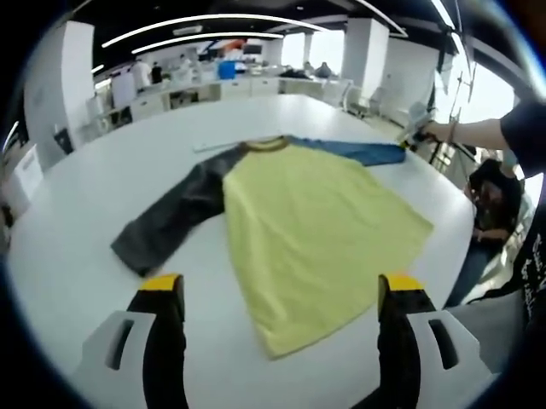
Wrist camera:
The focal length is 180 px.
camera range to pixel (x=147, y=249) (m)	0.202
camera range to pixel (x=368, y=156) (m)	0.459
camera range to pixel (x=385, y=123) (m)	3.389
